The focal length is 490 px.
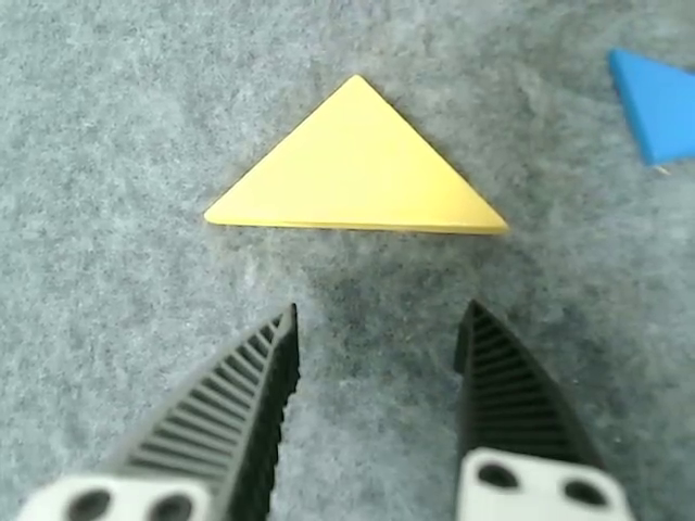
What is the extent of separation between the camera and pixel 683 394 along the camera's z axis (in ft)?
0.38

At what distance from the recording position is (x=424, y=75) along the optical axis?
14.0 cm

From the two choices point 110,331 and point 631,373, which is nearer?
point 631,373

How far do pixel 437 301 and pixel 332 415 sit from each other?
42 mm

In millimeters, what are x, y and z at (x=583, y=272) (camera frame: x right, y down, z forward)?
(62, 5, 124)

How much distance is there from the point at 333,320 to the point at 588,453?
7.3 centimetres

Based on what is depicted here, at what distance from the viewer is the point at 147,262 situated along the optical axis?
0.16 m

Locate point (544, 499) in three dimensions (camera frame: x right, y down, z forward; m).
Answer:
(0.029, 0.034, 0.068)

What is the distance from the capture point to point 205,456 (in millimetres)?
81

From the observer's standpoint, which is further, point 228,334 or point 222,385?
point 228,334

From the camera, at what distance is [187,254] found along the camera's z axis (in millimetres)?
152

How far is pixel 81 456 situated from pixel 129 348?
36mm

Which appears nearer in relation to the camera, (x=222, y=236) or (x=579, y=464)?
(x=579, y=464)

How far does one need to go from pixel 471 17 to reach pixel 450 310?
0.08 meters

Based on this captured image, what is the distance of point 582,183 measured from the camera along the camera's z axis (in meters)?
0.13

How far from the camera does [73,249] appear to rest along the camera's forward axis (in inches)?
6.49

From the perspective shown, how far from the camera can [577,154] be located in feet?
0.42

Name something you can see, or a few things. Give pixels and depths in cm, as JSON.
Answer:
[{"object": "yellow triangle", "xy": [353, 169], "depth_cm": 13.6}, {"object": "carpet", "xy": [97, 413], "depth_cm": 15.3}, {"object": "blue triangle", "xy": [657, 99], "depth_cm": 11.8}]
